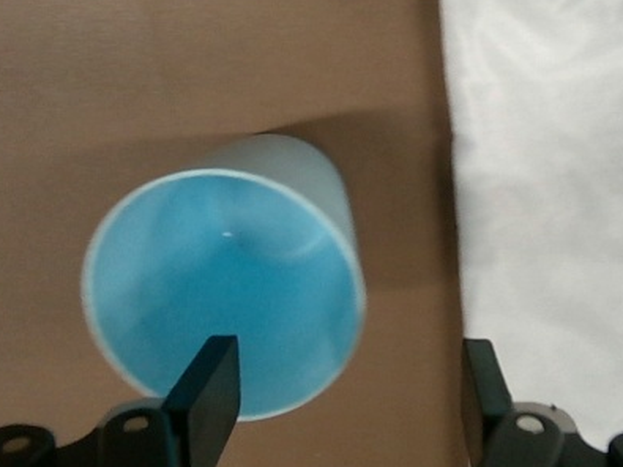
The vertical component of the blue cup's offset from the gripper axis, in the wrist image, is 2cm up.
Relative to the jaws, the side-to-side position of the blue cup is 5cm left.
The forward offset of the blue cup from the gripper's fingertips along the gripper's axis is 9cm.
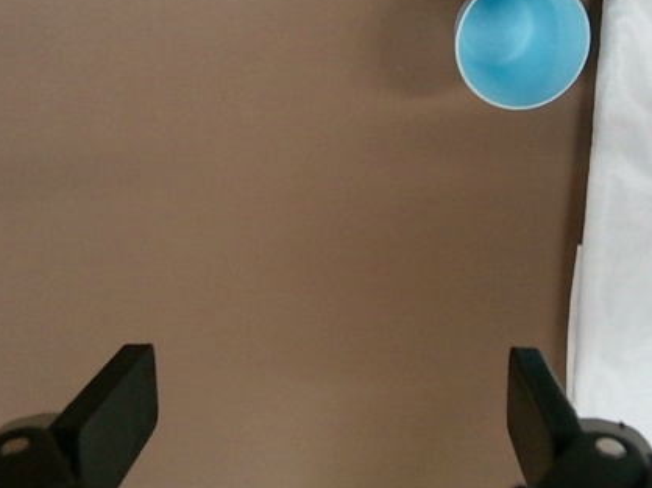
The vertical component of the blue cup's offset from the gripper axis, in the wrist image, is 13cm up.
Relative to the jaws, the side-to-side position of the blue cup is 12cm right.
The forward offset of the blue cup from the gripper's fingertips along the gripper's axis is 27cm.
